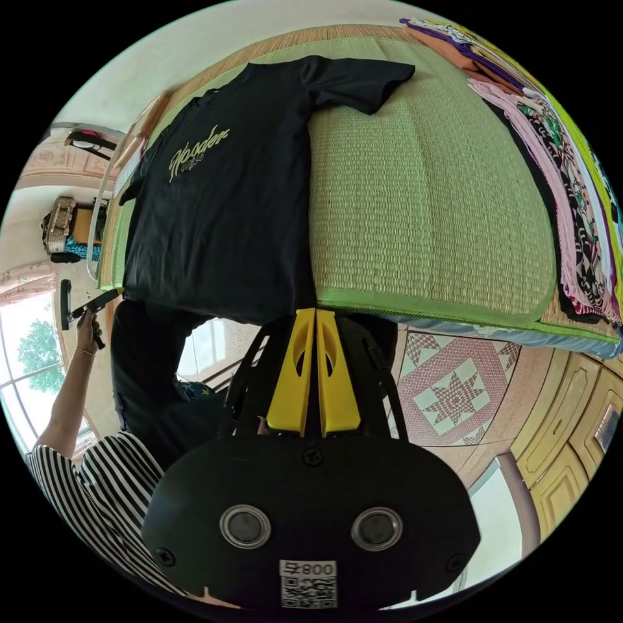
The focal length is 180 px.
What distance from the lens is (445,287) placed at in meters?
0.186

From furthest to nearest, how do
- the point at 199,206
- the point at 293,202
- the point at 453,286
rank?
the point at 199,206 → the point at 293,202 → the point at 453,286

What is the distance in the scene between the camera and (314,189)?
224 millimetres

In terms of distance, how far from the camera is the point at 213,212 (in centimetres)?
27.4

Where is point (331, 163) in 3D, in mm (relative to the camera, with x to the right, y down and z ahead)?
(25, -221, 211)

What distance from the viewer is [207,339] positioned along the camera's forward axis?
1.340 metres

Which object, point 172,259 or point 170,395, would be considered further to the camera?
point 170,395

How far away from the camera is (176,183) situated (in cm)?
31.3

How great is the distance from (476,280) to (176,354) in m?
0.717

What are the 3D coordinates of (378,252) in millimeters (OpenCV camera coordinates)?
(78, -77, 209)

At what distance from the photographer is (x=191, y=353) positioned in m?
1.458

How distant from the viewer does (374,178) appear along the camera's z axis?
19.7cm

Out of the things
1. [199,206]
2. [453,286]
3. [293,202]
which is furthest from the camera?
[199,206]

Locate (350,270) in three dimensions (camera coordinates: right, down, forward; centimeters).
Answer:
(4.5, -5.7, 22.1)

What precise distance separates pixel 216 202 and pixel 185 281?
16.4 centimetres

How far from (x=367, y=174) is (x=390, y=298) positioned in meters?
0.173

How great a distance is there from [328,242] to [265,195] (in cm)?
13.1

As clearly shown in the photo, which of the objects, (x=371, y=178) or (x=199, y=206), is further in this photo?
(x=199, y=206)

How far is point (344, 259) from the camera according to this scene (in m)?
0.222

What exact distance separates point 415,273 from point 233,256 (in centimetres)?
26.3

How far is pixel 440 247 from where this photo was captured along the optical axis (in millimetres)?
182

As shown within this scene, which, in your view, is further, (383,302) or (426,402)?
(426,402)

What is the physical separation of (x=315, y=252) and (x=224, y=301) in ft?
0.570
